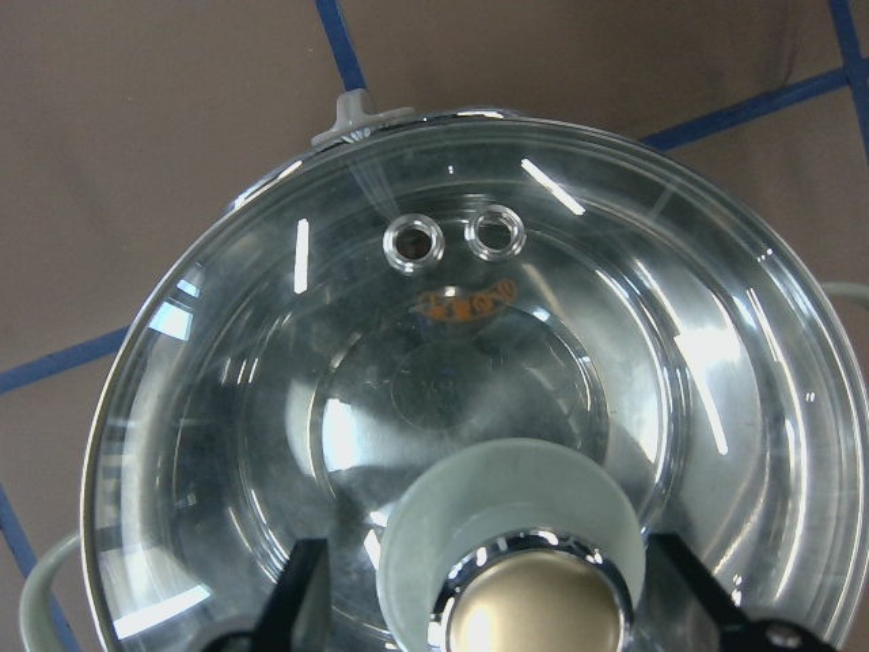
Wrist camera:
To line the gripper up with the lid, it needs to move 8.0 cm left.
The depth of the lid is 27.1 cm.
